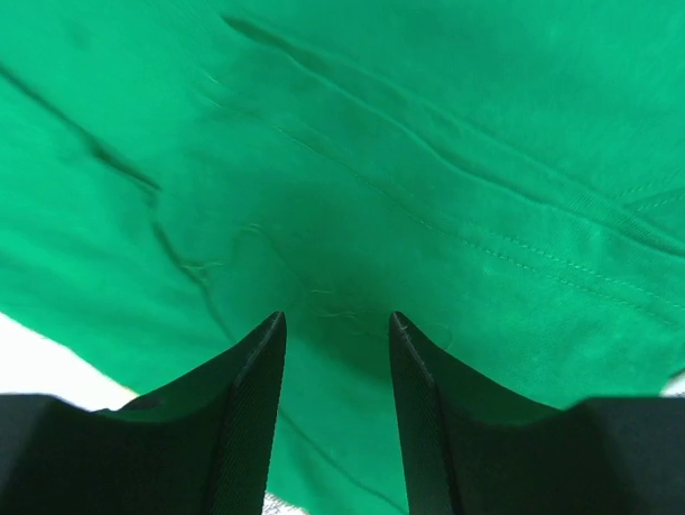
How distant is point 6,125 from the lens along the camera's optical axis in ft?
0.51

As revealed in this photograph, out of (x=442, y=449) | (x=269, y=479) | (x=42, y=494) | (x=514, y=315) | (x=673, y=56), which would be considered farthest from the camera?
(x=269, y=479)

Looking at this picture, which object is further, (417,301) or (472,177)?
(417,301)

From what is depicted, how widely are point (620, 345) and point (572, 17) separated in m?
0.10

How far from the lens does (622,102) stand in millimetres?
120

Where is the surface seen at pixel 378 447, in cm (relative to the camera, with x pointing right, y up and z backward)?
(1.5, -8.1, -18.5)

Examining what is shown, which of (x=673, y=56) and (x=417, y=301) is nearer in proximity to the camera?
(x=673, y=56)

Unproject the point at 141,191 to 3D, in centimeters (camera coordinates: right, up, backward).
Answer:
(-7.1, 2.4, -15.6)

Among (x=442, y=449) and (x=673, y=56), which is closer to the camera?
(x=442, y=449)

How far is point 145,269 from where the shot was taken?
0.554 ft

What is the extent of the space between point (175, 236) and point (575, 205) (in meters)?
0.13

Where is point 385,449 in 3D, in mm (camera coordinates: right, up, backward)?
(18, -82, -185)

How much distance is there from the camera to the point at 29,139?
0.16 meters

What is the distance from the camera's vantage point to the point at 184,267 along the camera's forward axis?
6.43 inches

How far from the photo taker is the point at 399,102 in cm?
13.0

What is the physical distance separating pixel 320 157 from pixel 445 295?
0.06 metres

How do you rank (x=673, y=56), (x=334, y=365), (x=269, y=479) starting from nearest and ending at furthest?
(x=673, y=56) → (x=334, y=365) → (x=269, y=479)

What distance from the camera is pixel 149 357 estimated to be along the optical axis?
18.9cm

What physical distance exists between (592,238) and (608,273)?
0.01 metres

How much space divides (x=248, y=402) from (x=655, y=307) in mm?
130

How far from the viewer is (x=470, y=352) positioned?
0.16 metres

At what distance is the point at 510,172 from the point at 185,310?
0.417 ft

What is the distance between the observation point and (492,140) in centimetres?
12.9
